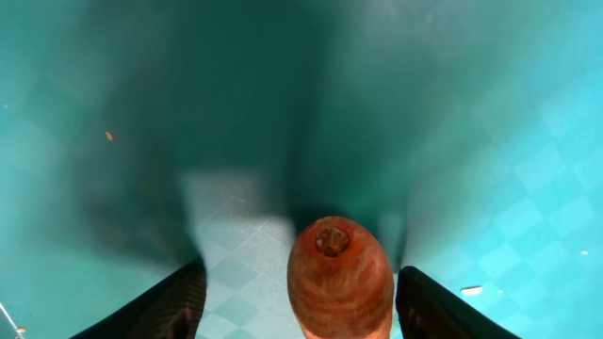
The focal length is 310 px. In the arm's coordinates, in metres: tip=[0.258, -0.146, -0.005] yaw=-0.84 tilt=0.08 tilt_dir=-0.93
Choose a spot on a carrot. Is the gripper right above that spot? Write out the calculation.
Carrot: at (340, 277)
Spot straight below the gripper: (298, 269)
Offset right in the image: about 0.008 m
Offset up in the image: about 0.018 m, after correcting for the viewing angle (in raw pixels, the point is below the landing spot)
Image right, in the arm's axes = (cos(yaw), sin(yaw)) = (cos(-0.84), sin(-0.84)) = (0.667, -0.745)
Image up, in the arm's axes = (-sin(yaw), cos(yaw)) = (0.745, 0.667)
Move = offset right * image right + offset up * image up = 0.008 * (0.667, -0.745) + 0.018 * (0.745, 0.667) = (0.019, 0.006) m
Goal = tip + move = (0.258, -0.146) + (0.019, 0.006) = (0.277, -0.140) m
Length of the move = sqrt(0.019^2 + 0.006^2) = 0.01992 m
Lined up (within 0.02 m)? 0.01992 < 0.02, so yes
